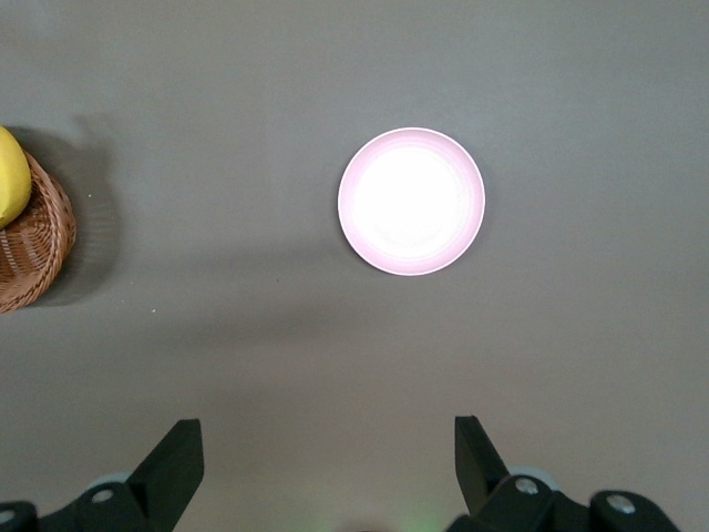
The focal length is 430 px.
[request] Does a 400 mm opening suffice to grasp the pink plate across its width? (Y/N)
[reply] Y
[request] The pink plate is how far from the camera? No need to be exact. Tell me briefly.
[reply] Depth: 585 mm.
